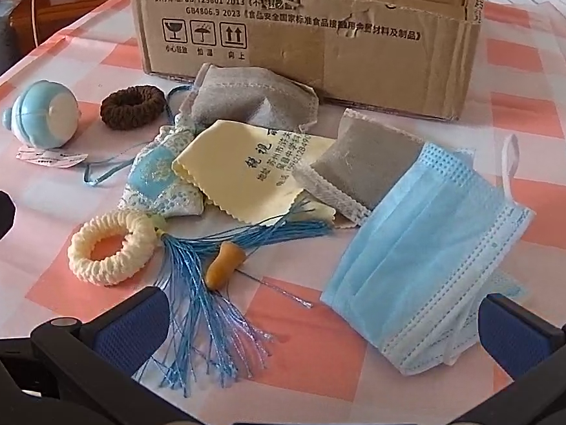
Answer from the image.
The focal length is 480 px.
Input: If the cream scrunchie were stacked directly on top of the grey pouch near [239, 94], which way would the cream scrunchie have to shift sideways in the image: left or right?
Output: right
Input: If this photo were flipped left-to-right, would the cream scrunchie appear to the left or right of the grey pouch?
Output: right
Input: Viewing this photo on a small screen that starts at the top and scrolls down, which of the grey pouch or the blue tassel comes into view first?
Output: the grey pouch
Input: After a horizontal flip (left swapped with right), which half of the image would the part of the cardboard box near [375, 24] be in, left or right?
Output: left
